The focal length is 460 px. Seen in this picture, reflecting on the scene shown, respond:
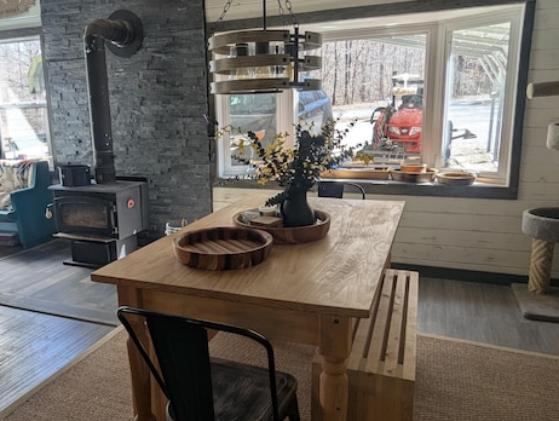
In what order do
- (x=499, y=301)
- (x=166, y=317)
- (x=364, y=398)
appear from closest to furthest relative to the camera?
1. (x=166, y=317)
2. (x=364, y=398)
3. (x=499, y=301)

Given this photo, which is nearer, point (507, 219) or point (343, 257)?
point (343, 257)

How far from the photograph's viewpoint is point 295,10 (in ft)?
12.4

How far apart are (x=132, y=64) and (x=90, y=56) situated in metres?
0.47

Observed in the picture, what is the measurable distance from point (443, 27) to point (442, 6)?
0.34m

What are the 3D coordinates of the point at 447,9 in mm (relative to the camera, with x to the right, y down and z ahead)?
(1201, -1459, 3469)

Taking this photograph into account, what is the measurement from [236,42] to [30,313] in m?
2.53

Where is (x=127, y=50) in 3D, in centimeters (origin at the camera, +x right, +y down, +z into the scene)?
(-143, -151, 423)

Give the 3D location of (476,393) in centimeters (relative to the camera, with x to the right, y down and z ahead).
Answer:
(93, 87, 231)

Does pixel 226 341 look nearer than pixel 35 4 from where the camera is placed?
Yes

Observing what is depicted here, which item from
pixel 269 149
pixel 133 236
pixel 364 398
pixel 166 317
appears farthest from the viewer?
pixel 133 236

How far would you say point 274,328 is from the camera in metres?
1.54

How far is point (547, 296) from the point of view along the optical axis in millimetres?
3419

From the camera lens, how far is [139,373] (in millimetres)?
1724

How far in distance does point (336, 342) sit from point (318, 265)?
368 mm

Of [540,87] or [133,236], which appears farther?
[133,236]

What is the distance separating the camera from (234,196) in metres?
4.24

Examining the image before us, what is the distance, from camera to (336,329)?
1.43m

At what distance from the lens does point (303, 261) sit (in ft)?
5.85

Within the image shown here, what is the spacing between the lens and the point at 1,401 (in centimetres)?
215

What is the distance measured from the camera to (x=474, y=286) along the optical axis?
12.1 feet

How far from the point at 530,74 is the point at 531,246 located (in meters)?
1.23

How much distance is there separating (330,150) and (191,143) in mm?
2448
